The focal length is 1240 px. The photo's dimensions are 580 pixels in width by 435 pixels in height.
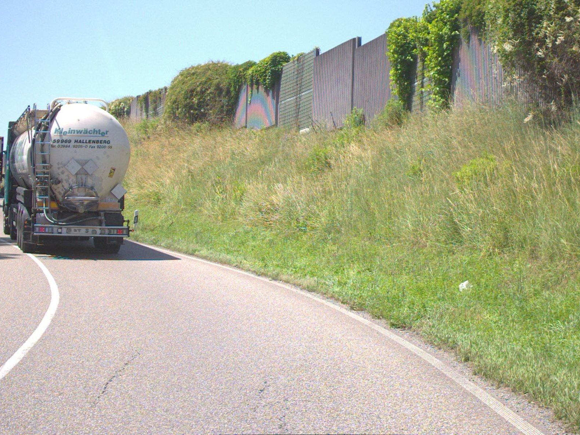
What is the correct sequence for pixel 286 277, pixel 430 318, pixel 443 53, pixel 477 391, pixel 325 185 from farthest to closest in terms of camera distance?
pixel 443 53 → pixel 325 185 → pixel 286 277 → pixel 430 318 → pixel 477 391

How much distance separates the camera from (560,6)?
22.2 meters

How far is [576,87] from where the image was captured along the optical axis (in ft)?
79.6

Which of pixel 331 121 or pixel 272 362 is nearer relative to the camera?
pixel 272 362

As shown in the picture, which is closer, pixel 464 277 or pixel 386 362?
pixel 386 362

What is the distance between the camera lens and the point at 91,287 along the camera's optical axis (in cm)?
2016

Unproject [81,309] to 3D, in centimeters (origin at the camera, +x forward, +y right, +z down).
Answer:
(1633, -274, 120)

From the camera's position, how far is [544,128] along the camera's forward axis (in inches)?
923

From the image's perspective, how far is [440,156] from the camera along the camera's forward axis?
92.9 feet

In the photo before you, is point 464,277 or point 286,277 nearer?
point 464,277

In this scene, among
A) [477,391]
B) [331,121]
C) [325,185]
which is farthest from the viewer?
[331,121]

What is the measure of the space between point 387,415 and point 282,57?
4829 cm

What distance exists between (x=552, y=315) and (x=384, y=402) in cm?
498

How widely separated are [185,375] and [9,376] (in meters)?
1.47

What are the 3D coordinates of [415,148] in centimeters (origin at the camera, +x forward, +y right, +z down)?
(3109, 316, -172)

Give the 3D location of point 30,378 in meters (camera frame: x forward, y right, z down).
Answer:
(10.19, -2.12, 1.31)

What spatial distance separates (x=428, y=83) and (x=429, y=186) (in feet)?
49.0

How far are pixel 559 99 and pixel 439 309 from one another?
10.3 metres

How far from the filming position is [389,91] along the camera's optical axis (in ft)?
143

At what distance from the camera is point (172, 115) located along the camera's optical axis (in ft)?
229

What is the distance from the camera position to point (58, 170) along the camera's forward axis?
29589mm

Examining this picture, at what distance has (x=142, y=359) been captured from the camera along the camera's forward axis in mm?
11442

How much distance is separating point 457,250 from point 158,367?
35.9ft
